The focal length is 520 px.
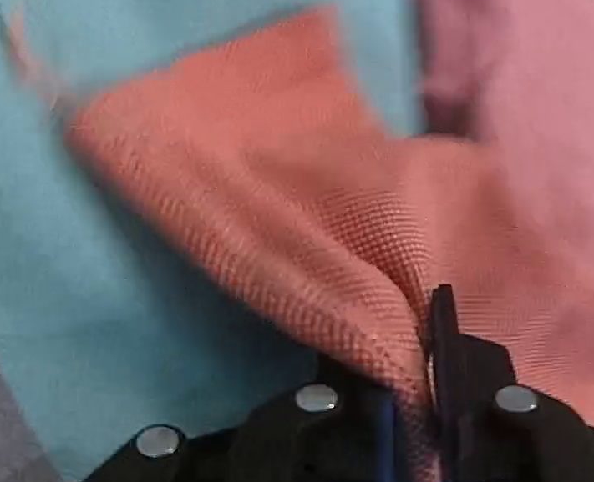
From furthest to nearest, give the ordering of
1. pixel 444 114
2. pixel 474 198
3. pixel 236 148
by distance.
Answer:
pixel 444 114, pixel 474 198, pixel 236 148

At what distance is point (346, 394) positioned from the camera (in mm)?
91

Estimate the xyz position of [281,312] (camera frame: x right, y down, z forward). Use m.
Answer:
(-0.003, 0.014, 0.103)

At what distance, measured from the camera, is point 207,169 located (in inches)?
4.34

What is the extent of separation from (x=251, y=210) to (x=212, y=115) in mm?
26

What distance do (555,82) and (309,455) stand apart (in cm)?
21.6

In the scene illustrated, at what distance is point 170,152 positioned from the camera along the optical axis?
0.353 ft

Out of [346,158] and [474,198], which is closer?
[346,158]

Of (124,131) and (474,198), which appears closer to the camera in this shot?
(124,131)

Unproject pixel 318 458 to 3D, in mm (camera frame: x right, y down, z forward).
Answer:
(2, 35, 79)

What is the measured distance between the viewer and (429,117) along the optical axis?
0.184m

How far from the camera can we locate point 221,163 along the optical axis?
0.113 metres

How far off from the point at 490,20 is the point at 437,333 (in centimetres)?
16.3

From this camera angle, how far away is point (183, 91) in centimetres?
11.6

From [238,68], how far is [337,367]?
0.078 metres

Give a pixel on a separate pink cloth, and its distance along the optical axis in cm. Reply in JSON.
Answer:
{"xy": [537, 57], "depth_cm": 21.4}

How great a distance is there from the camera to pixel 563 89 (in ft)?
0.717

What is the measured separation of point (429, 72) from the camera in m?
0.187

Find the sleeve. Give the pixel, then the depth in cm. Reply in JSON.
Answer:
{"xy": [278, 174], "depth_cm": 12.1}
